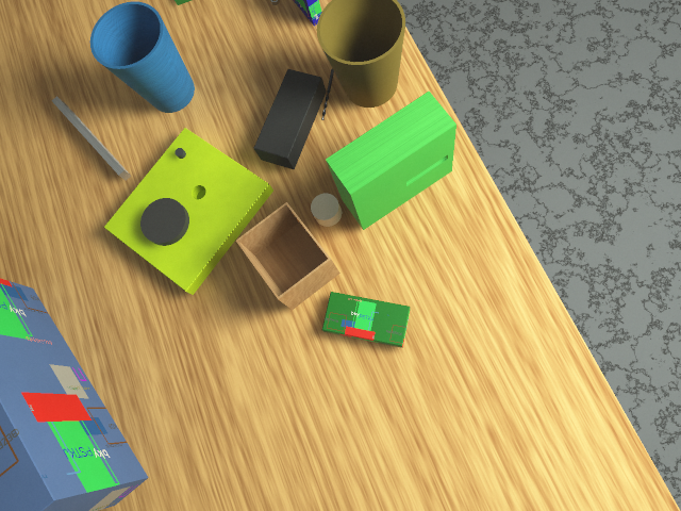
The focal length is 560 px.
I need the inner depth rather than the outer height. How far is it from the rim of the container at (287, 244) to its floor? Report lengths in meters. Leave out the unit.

0.054

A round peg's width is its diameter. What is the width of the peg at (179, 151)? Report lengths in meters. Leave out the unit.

0.010

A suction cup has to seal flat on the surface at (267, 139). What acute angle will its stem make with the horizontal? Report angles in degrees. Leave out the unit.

90

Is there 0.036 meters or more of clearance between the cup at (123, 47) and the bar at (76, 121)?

Yes.

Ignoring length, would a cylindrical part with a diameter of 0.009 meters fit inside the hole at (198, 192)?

Yes.

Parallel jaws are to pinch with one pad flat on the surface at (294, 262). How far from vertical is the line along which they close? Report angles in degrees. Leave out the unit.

0

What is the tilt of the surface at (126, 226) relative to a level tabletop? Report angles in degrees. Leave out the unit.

0

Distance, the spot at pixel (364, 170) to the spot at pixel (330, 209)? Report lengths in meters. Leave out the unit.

0.089

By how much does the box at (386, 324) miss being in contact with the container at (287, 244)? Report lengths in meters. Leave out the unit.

0.012

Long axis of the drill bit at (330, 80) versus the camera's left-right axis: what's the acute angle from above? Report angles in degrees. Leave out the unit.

80

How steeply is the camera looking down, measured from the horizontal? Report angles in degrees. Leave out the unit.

73

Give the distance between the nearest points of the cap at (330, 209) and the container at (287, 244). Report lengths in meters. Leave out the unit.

0.014

